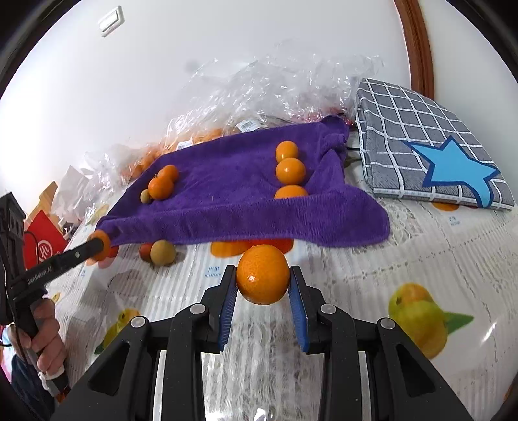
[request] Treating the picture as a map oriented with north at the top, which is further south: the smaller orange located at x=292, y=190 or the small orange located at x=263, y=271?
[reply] the small orange
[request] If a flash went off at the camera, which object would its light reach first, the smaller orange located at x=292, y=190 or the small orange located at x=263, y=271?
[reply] the small orange
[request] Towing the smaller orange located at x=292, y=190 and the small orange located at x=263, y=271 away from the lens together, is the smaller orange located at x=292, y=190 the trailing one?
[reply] no
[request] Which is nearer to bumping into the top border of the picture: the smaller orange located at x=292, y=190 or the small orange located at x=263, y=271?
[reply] the smaller orange
